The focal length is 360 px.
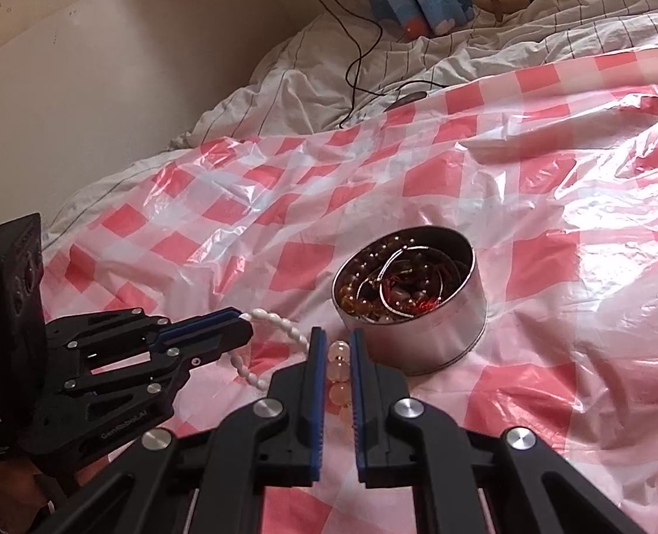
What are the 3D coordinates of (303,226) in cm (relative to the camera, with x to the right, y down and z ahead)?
(-2.9, -4.7, 41.0)

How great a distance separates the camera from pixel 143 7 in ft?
2.246

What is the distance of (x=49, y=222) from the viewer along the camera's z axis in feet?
1.999

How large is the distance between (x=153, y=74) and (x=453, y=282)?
2.934 feet

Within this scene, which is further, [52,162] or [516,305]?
[52,162]

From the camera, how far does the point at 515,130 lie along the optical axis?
0.307 m

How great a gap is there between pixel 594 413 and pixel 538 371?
42 mm

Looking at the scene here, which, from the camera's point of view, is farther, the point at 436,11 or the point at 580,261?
the point at 436,11

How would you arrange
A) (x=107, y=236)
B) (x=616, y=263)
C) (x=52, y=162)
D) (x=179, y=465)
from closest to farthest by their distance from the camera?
(x=179, y=465)
(x=616, y=263)
(x=107, y=236)
(x=52, y=162)

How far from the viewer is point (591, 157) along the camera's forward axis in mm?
249

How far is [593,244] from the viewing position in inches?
7.49

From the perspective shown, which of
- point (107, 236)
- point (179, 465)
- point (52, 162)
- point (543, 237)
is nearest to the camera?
point (179, 465)

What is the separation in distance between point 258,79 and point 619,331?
86.6cm

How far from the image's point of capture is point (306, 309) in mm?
313

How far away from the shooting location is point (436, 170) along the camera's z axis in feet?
1.072

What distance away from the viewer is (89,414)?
12.6 centimetres

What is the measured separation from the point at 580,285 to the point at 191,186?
53.3 cm

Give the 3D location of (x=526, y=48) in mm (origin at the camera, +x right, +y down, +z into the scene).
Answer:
(344, -380, 469)

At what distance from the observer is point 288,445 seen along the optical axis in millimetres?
74

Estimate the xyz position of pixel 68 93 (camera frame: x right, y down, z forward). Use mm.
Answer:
(-616, -397, 597)

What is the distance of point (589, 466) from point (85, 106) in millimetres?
988

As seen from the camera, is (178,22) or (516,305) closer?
(516,305)

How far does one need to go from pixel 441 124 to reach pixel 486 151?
0.410 feet
